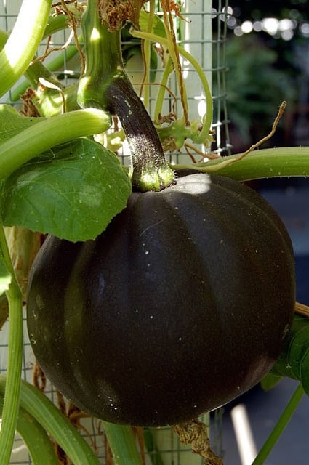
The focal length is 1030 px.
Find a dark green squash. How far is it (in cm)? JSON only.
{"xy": [165, 304], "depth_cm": 70.1}
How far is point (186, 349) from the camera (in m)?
0.708
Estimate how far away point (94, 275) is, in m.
0.715
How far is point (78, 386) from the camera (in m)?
0.746
